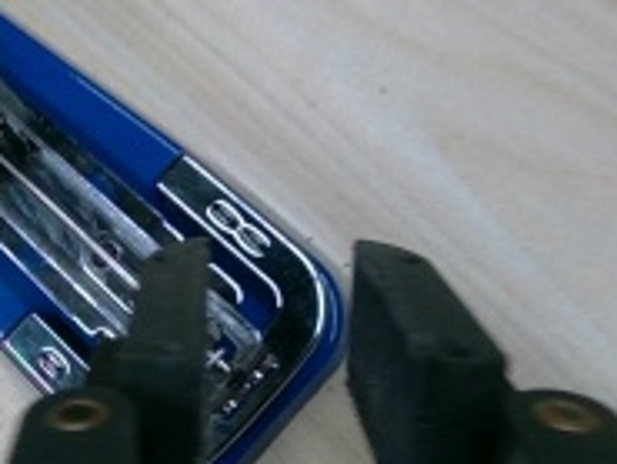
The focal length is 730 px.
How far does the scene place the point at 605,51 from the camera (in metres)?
0.170

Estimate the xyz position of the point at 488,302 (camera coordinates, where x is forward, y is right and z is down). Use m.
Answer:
(0.153, 0.036, 0.014)

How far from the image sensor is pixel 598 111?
166 millimetres

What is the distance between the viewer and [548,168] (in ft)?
0.531

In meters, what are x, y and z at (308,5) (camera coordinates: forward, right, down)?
(0.175, -0.001, -0.054)

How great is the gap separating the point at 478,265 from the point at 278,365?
0.050m

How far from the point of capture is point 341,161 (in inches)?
6.41

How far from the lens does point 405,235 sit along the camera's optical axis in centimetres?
15.8

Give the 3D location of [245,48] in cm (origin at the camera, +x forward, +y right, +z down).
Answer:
(17.2, -1.5, -4.3)

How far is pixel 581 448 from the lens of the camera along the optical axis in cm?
6.8

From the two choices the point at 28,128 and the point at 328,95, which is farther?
the point at 328,95

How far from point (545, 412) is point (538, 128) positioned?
103 millimetres

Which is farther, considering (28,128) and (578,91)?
(578,91)

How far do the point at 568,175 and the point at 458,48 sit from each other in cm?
3.8

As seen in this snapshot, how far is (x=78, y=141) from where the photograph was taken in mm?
146

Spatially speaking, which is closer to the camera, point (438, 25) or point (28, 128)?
point (28, 128)

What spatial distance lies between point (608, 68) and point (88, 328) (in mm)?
125

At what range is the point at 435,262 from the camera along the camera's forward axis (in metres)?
0.155

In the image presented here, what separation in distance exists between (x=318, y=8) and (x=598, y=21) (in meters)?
0.063

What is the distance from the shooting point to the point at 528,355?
5.89 inches
